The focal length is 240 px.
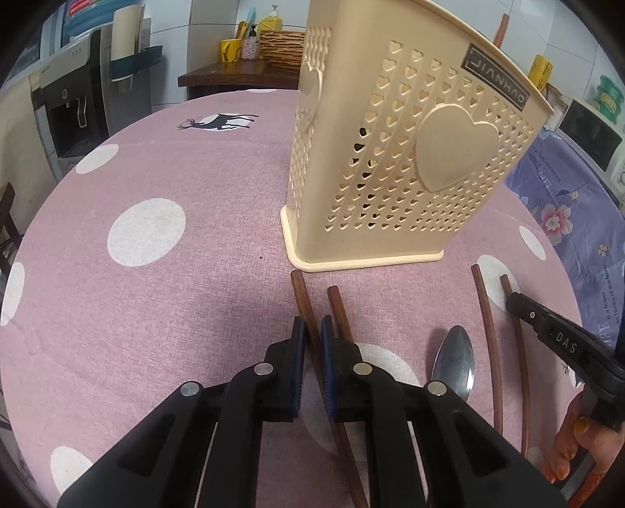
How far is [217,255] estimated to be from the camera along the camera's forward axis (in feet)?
0.486

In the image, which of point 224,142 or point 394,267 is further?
point 224,142

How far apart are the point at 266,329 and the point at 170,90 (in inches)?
35.17

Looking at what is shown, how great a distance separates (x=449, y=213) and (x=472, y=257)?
0.312ft

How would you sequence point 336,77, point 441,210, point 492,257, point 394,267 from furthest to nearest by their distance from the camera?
1. point 492,257
2. point 394,267
3. point 441,210
4. point 336,77

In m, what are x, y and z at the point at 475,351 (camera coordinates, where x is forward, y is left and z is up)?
(0.139, -0.120, -0.066)

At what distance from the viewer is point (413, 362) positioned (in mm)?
129

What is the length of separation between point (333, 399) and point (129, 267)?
0.151m

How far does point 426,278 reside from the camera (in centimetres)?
17.0

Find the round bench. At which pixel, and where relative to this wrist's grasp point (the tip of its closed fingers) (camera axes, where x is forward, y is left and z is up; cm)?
(164,297), offset (-0.7, 8.9, 1.3)

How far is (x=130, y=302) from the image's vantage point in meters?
0.116

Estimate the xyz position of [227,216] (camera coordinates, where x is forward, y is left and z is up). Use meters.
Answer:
(0.170, 0.064, 0.034)

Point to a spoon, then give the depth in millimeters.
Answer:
(455, 362), 113 millimeters

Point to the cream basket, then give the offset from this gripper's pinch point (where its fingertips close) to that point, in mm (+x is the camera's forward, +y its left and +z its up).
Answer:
(395, 164), offset (-35, -36, 78)

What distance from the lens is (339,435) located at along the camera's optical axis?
0.098 meters

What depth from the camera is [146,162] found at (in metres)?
0.196

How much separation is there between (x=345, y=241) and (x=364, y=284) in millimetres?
35

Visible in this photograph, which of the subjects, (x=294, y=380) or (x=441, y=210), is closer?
(x=294, y=380)

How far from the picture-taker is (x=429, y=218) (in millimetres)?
135

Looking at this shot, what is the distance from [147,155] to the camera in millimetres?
203

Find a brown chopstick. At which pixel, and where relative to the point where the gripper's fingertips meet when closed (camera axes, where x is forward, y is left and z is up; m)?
[302,297], offset (0.009, 0.006, 0.014)
